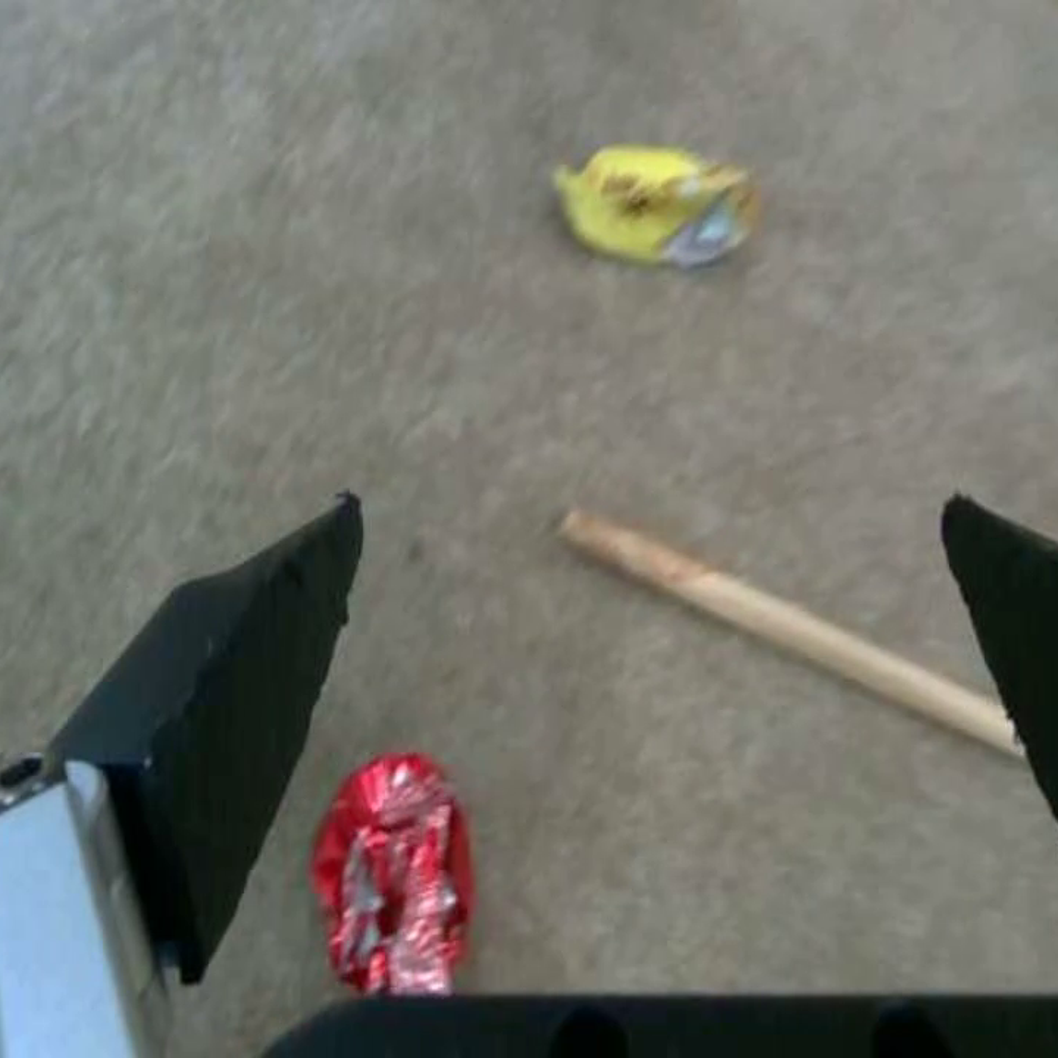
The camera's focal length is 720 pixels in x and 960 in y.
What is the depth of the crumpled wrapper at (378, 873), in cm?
24.5
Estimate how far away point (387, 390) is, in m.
0.348
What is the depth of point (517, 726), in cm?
30.2
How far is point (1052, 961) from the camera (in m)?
0.307
